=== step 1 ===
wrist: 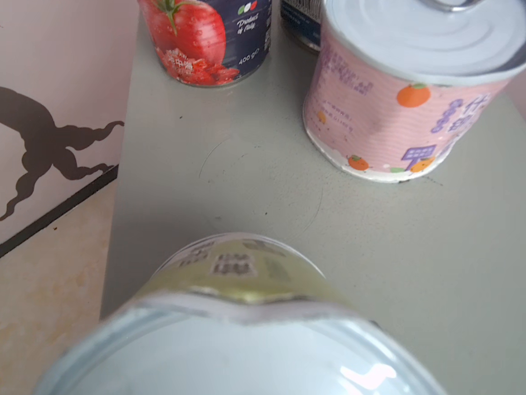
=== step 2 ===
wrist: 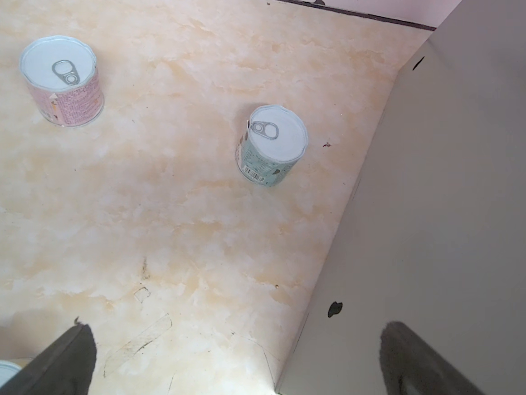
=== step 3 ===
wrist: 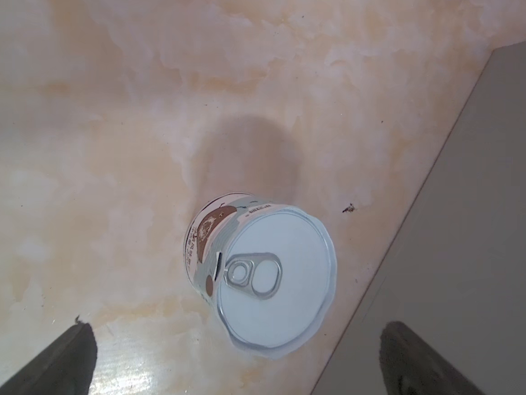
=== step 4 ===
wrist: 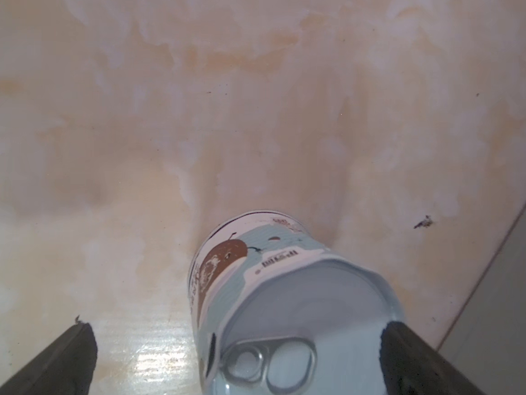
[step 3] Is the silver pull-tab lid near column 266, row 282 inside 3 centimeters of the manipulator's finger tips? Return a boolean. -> false
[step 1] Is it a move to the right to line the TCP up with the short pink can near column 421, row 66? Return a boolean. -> true
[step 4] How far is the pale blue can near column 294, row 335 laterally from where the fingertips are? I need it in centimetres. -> It's 2.1 centimeters right.
